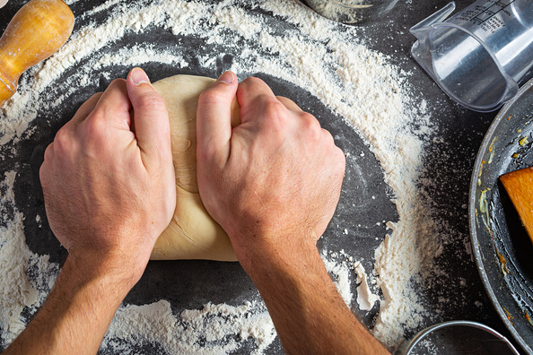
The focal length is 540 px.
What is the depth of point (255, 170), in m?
0.374
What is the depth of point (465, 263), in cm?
44.0
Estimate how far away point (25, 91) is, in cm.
44.2
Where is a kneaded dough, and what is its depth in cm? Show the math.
Pixel: (189, 204)
Edges: (184, 75), (195, 258)
Size in the image = sqrt((195 - 184)^2 + (258 - 75)^2) = 183 px
Physical size ≈ 13.1 cm
Distance from the camera = focal length * physical size / size in the image = 540 * 13.1 / 183 = 38.7 cm
